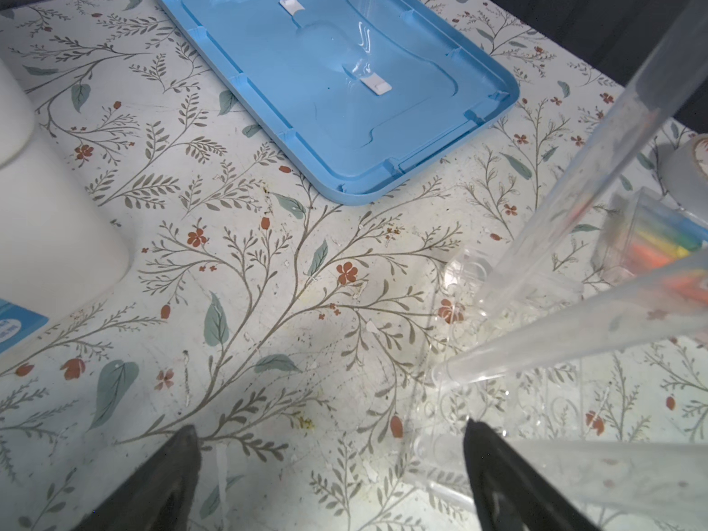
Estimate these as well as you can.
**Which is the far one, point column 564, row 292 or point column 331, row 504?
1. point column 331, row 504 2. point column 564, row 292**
2. point column 564, row 292

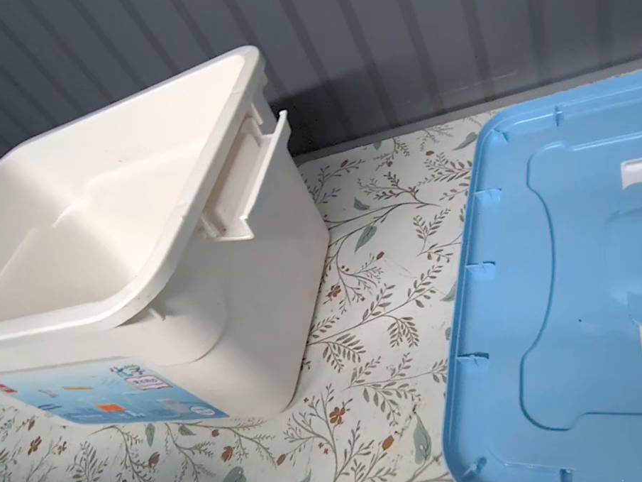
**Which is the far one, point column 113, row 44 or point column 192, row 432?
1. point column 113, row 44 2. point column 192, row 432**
1. point column 113, row 44

